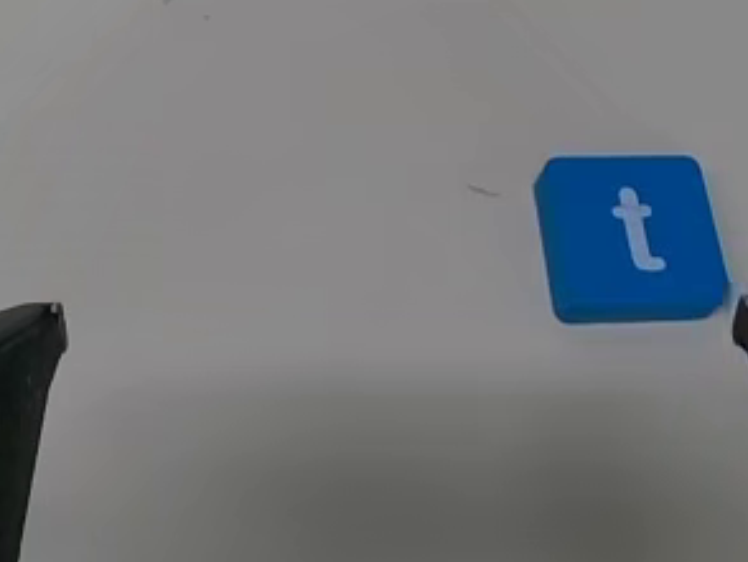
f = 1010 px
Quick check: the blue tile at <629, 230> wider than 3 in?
no
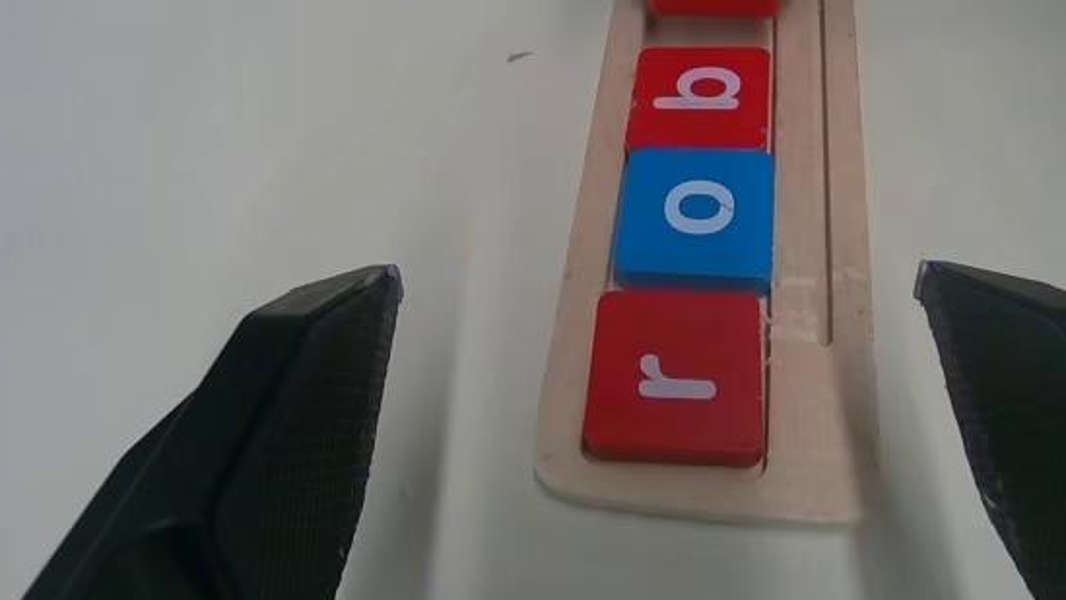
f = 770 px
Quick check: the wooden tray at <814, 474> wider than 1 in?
yes
